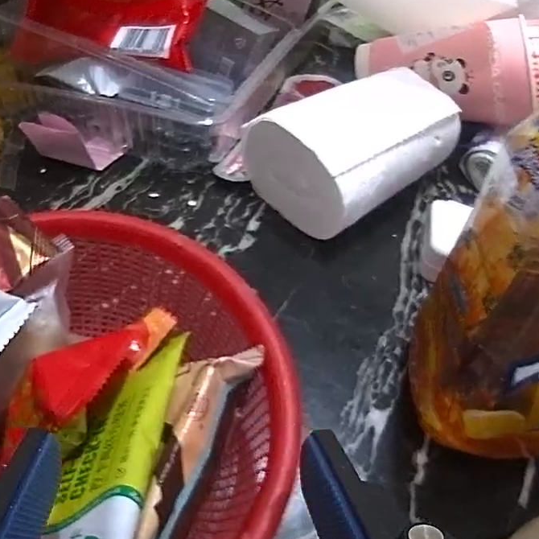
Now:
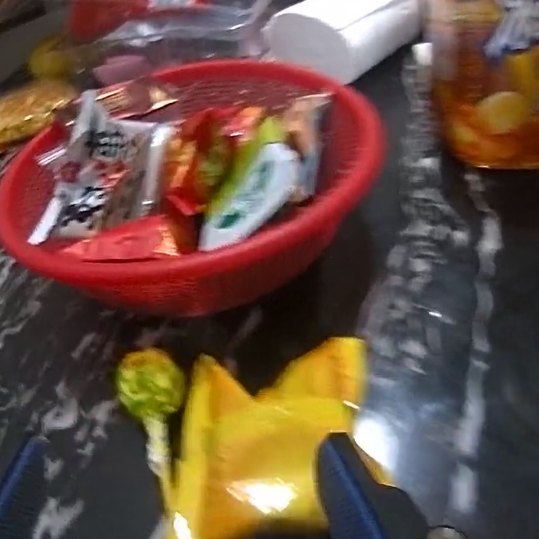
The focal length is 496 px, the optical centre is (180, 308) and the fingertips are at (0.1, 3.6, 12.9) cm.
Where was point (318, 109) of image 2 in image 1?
[228, 384]
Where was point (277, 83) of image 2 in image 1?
[202, 288]
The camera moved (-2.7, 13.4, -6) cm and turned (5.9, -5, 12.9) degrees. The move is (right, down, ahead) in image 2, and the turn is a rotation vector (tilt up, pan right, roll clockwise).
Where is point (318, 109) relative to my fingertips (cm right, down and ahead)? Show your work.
In image 1: (228, 384)
Lens distortion: large, but it mostly cancels out here
With the camera's turn undone = (228, 384) rotated by (-5.9, 5, -12.9) degrees = (296, 420)
Parallax in y = 420 − 109 = 311 px
Pixels from centre = 420 − 308 = 112 px
Depth = (focal length × move down − pixels from centre × move ahead) / parallax = (496 × 13.4 − 112 × (-6)) / 311 = (6646.4 − (-672)) / 311 = 7318.4 / 311 = 23.5 cm
Right of the camera ≈ 7.1 cm
Down from the camera ≈ -10.3 cm
From the fingertips = (right, down, depth) − fingertips = (7.1, -10.3, 23.5) − (0.1, 3.6, 12.9) = (7.0, -13.9, 10.6) cm
Would closing now pinch that exact spot? no
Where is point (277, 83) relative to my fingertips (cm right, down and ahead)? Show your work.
In image 1: (202, 288)
Lens distortion: too large to triangulate
Estimated depth ≈ 25.1 cm
Right of the camera ≈ 5.4 cm
Down from the camera ≈ -12.5 cm
From the fingertips = (right, down, depth) − fingertips = (5.4, -12.5, 25.1) − (0.1, 3.6, 12.9) = (5.3, -16.1, 12.2) cm
Would closing now pinch that exact spot? no
